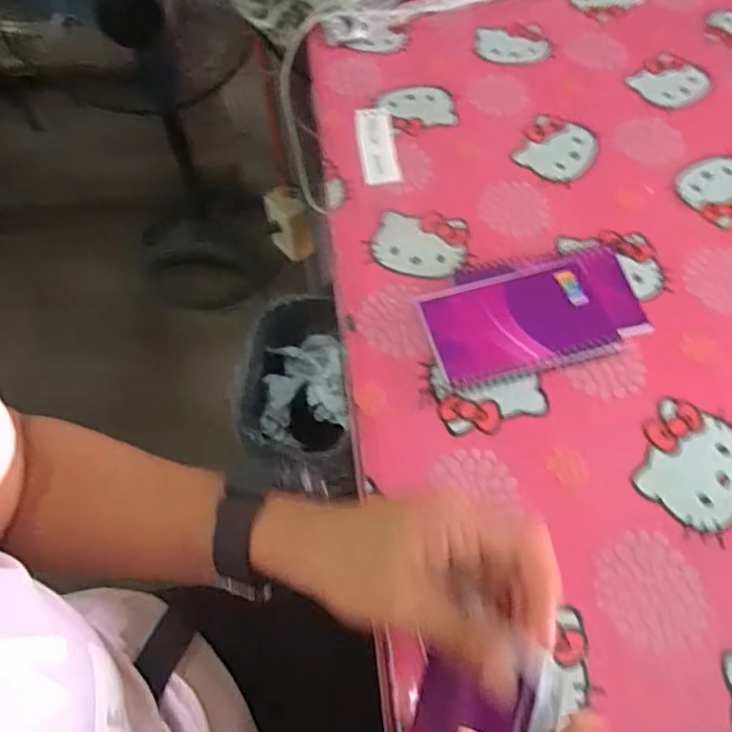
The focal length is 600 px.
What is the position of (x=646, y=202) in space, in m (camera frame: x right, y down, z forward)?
(0.239, -0.139, 0.509)

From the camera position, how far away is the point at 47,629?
22.4 cm

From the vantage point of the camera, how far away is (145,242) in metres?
1.62

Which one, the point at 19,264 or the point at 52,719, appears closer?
the point at 52,719

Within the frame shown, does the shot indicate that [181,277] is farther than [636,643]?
Yes

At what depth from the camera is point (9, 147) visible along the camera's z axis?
1866 millimetres

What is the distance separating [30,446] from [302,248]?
0.88m

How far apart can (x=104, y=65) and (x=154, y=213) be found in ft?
1.67

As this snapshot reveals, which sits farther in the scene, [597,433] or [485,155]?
[485,155]

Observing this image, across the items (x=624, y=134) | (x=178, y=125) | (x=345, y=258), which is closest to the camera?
(x=345, y=258)

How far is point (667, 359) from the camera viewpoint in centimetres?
42.7

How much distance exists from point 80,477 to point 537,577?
242mm

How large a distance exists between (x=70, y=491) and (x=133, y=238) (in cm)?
144.3

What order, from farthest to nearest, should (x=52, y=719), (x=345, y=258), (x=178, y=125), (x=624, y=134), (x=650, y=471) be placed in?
(x=178, y=125)
(x=624, y=134)
(x=345, y=258)
(x=650, y=471)
(x=52, y=719)

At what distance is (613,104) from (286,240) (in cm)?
69.6

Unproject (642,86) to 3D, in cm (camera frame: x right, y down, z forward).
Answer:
(27.5, -27.8, 59.6)

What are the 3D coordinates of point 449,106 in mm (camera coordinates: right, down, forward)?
(83, -258, 602)

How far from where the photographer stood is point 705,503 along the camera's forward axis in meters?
0.37

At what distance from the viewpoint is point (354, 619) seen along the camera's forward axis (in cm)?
25.0

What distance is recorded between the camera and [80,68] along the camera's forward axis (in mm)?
1770

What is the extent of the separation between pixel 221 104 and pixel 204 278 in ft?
1.47

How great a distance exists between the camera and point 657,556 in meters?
0.36

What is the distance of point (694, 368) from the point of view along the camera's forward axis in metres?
0.42
